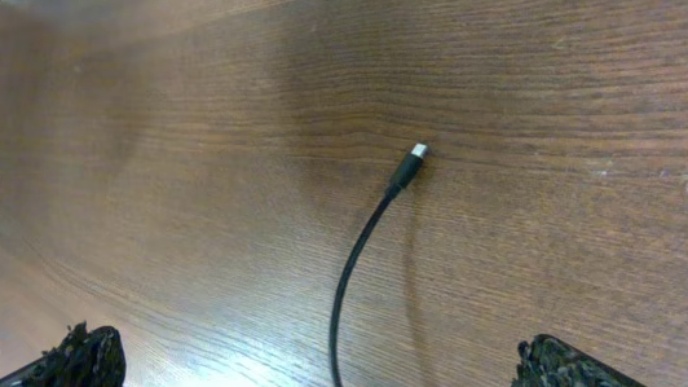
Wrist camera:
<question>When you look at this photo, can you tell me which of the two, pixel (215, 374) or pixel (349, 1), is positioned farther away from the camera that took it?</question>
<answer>pixel (215, 374)</answer>
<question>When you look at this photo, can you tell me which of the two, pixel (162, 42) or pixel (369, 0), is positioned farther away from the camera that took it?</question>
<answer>pixel (162, 42)</answer>
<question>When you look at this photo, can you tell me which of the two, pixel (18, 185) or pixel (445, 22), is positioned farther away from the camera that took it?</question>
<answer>pixel (18, 185)</answer>
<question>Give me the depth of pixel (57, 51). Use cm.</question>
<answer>54.5 centimetres</answer>
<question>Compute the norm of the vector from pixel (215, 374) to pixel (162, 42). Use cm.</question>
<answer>29.6 centimetres</answer>
